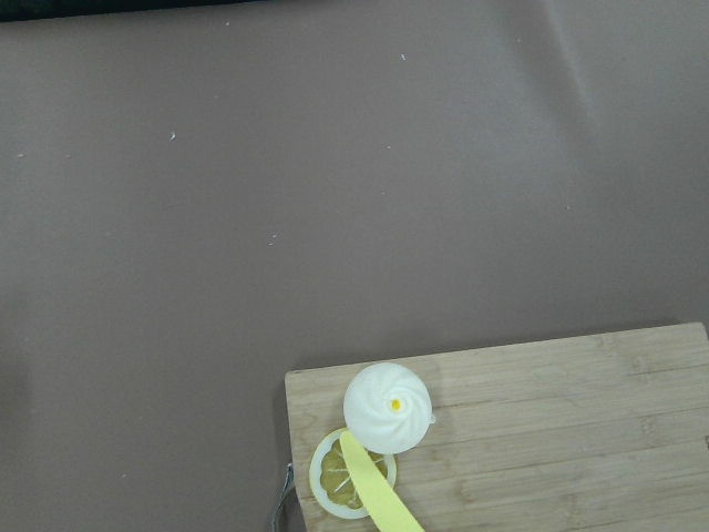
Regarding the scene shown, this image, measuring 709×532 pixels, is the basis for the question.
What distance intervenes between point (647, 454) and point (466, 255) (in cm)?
19.2

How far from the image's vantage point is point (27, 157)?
406mm

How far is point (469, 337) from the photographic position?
0.40 meters

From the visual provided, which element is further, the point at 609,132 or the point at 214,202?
the point at 609,132

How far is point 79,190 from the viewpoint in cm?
40.3

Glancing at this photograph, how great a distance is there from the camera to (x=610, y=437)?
0.37 metres

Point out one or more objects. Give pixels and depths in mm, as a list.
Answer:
- white bun (388, 407): 322 mm

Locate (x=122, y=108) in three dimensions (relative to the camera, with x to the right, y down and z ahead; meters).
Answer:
(-0.193, -0.133, 0.426)

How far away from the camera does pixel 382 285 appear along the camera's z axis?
15.88 inches

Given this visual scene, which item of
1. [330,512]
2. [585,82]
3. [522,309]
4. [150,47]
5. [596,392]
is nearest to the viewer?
[330,512]

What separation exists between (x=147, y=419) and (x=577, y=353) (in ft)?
1.03

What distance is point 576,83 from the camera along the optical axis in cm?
47.7

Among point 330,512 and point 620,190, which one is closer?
point 330,512

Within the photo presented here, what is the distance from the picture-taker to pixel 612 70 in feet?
1.59

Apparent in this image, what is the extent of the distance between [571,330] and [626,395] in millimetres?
60

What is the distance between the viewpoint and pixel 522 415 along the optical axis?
366 mm

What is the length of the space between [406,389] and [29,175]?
332mm

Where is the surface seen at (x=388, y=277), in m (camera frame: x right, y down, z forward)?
(0.026, 0.007, 0.406)
